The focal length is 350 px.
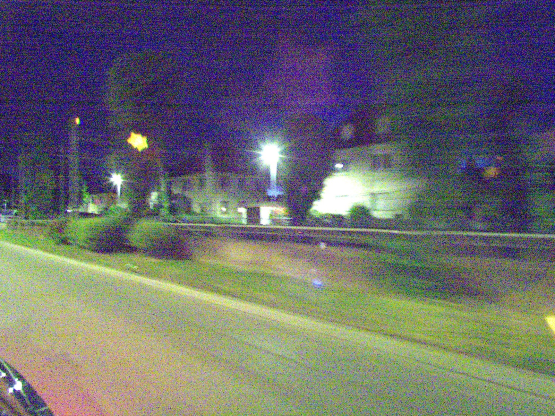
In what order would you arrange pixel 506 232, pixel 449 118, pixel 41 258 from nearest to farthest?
pixel 506 232 < pixel 449 118 < pixel 41 258

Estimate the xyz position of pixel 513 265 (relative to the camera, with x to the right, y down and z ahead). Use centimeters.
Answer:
(309, 72, 442)

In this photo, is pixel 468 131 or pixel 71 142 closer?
pixel 468 131

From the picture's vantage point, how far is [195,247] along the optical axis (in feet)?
30.9

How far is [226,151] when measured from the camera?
1703 inches

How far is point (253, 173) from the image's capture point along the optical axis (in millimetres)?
43632

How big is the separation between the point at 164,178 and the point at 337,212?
60.9 feet

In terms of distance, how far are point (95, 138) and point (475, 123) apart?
18.5 metres

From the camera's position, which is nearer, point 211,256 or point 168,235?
point 211,256

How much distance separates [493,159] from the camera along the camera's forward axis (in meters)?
5.11

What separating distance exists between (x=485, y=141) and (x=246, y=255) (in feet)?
17.0

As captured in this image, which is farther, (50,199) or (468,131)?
(50,199)

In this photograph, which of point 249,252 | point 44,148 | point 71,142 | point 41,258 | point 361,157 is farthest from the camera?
point 361,157

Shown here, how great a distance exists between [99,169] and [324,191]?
67.5 ft

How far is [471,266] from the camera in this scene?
4.75m

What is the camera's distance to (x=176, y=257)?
999cm

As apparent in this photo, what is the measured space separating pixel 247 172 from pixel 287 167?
25.3 meters

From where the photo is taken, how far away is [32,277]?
830cm

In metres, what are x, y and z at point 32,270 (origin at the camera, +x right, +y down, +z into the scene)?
(-6.55, 1.61, 9.49)

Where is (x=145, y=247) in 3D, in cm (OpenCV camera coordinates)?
(-366, 107, 974)

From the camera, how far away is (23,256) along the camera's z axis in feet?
41.2

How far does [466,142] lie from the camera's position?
5.17 m

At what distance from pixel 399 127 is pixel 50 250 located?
13842 millimetres
